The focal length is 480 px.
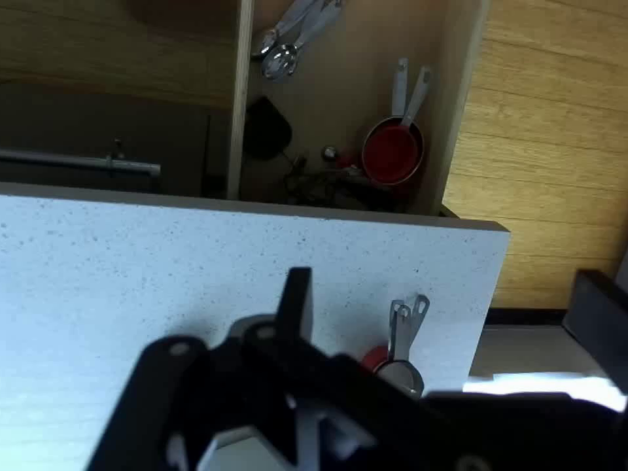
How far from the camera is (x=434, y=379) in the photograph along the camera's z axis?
63.1cm

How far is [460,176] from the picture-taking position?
1.595 m

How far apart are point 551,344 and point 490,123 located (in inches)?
35.65

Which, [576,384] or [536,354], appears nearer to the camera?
[576,384]

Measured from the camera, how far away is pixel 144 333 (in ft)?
1.725

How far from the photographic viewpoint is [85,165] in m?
0.522

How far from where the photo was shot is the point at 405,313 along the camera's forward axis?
547 mm

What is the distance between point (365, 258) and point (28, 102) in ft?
2.093

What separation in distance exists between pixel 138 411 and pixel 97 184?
478 mm

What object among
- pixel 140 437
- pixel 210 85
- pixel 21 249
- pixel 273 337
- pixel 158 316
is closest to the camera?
pixel 140 437

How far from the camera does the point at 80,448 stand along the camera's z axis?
570 millimetres

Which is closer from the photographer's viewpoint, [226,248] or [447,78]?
[226,248]

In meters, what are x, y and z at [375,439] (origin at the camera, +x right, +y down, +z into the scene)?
(0.010, 0.033, 0.077)

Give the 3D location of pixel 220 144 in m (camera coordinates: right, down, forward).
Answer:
(-0.162, -0.158, 0.853)

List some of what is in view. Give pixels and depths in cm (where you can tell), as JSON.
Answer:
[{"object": "light wooden drawer", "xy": [466, 72], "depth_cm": 54.0}, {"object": "speckled white countertop", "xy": [91, 294], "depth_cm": 49.9}, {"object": "steel-and-red measuring cups", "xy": [399, 374]}]

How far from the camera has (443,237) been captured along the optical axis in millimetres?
547

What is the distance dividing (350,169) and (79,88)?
0.889 m

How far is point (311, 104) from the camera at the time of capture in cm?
61.0
